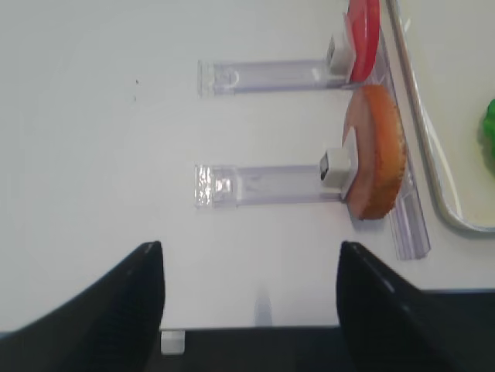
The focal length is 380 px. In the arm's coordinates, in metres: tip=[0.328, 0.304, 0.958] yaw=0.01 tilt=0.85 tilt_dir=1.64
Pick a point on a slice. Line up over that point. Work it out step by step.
Slice: pixel (372, 112)
Going straight down, the gripper lands at: (263, 318)
Error right in the image ≈ 0.075 m
Error up in the image ≈ 0.113 m
Image right, in the arm's axes = (cos(yaw), sin(yaw)) = (cos(0.01), sin(0.01)) = (1.000, 0.010)
Image up, in the arm's axes = (-sin(yaw), cos(yaw)) = (-0.010, 1.000)
Move = error right · image right + error up · image up = 0.075 · (1.000, 0.010) + 0.113 · (-0.010, 1.000) = (0.074, 0.114) m
Goal = tip + move = (0.328, 0.304) + (0.074, 0.114) = (0.402, 0.418) m
Length of the move = √(0.074² + 0.114²) = 0.136 m
Lined up already (within 0.02 m)? 0.136 ≥ 0.02, so no
